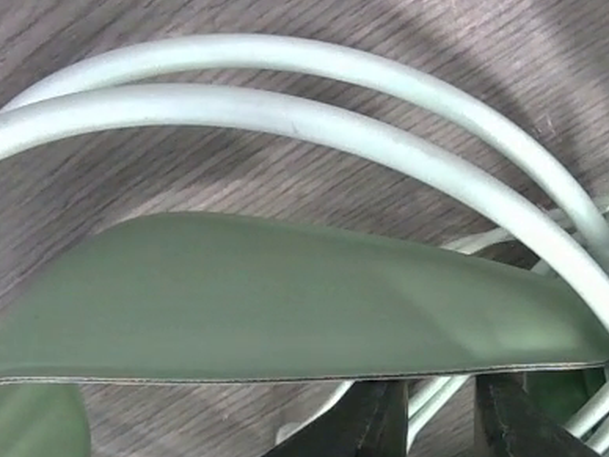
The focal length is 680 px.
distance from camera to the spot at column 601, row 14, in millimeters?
139 mm
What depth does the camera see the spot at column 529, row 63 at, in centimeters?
14 cm
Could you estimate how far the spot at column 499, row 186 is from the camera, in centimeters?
10 cm
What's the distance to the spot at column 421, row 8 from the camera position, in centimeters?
14 cm
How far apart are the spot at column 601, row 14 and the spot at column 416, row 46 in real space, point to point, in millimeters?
41 mm
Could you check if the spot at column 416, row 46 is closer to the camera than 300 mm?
yes
